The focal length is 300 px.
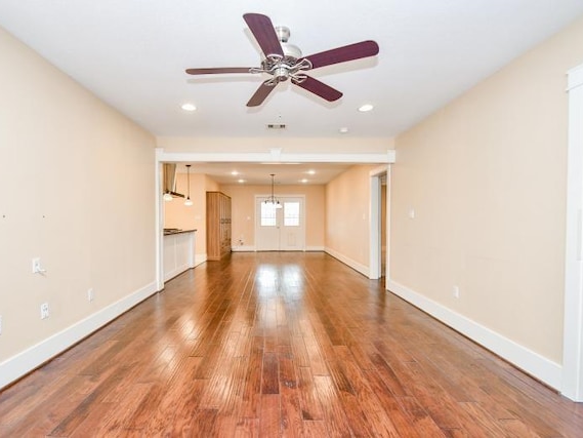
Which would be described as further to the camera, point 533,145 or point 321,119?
point 321,119

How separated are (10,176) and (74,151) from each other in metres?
0.75

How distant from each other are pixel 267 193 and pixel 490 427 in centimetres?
931

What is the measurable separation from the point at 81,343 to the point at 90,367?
588mm

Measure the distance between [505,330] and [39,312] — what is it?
3.84 m

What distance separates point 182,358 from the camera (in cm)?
243

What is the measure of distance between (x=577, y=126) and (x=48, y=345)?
13.8ft

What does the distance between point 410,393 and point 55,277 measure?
2.95 meters

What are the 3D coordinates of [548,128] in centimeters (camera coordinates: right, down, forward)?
(184, -65, 219)

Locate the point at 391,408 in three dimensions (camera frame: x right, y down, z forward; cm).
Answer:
(62, 117, 184)

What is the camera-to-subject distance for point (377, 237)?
583cm

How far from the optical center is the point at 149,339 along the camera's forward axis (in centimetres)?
282

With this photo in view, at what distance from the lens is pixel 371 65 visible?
8.25 ft

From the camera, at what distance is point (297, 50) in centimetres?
185

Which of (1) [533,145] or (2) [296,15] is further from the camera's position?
(1) [533,145]

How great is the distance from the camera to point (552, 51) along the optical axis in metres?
2.18

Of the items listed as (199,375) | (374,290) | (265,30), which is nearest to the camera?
(265,30)

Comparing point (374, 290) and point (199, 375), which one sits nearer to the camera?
point (199, 375)

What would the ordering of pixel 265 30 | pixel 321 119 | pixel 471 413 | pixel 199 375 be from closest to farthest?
pixel 265 30, pixel 471 413, pixel 199 375, pixel 321 119

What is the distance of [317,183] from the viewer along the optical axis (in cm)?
1012

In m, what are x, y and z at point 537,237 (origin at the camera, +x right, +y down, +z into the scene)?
(1.83, 0.14, 2.27)

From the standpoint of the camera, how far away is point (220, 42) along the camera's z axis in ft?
7.08

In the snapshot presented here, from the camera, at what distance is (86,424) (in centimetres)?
165
